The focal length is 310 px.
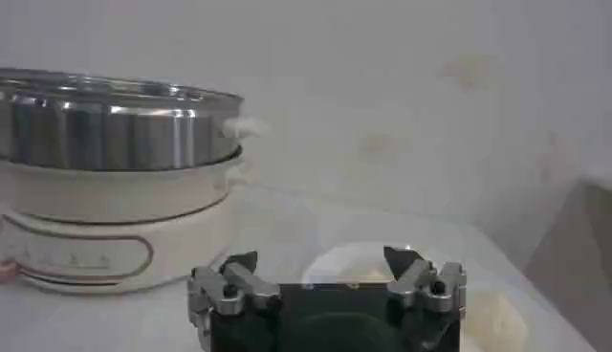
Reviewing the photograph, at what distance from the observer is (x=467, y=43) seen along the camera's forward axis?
632 mm

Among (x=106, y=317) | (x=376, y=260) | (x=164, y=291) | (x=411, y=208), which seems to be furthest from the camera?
(x=411, y=208)

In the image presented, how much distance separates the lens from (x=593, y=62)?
62.1 centimetres

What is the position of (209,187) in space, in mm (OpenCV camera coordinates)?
(-118, 9, 375)

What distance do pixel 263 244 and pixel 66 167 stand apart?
11.42 inches

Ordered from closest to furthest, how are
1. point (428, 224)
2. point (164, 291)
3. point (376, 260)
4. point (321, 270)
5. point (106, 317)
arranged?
point (106, 317) → point (164, 291) → point (321, 270) → point (376, 260) → point (428, 224)

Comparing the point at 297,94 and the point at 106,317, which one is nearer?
the point at 106,317

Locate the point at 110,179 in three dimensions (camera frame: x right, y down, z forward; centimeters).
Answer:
(-19.2, -0.1, 30.0)

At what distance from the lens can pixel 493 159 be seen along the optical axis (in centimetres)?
68.6

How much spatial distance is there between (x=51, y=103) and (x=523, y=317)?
1.807ft

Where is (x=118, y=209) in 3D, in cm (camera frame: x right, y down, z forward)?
(-19.4, 3.0, 31.6)

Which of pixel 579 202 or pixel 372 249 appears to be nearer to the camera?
pixel 372 249

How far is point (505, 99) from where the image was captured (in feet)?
2.14

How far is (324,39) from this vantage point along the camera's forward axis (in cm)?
66.0

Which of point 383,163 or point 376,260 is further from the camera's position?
point 383,163

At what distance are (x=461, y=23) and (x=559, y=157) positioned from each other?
0.36m

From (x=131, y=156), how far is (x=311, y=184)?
47.2cm

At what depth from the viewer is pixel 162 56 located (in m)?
0.71

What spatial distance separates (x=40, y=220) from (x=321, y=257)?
324 mm

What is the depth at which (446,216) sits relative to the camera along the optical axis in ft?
2.34

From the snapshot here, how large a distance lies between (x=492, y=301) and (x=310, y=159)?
45.3 centimetres

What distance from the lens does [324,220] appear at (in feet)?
2.03

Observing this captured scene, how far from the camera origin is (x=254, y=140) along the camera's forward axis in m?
0.73
